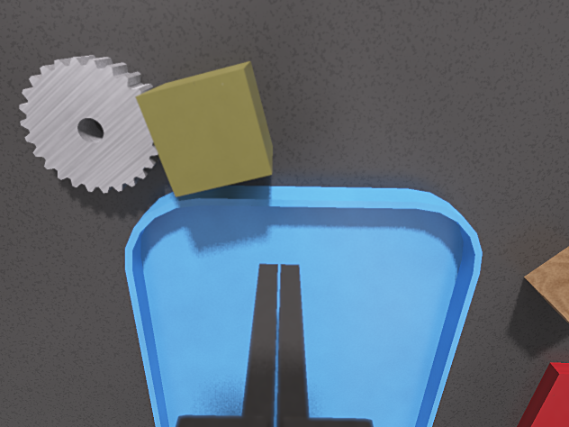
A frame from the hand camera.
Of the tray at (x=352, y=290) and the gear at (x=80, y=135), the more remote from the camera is the tray.
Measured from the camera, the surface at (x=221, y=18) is 12.5 cm away.
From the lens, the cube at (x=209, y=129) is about 10.9 cm away.
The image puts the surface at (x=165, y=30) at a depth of 12.6 cm.
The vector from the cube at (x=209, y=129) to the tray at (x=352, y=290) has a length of 10.3 cm.
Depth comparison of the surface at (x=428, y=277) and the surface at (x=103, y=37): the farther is the surface at (x=428, y=277).
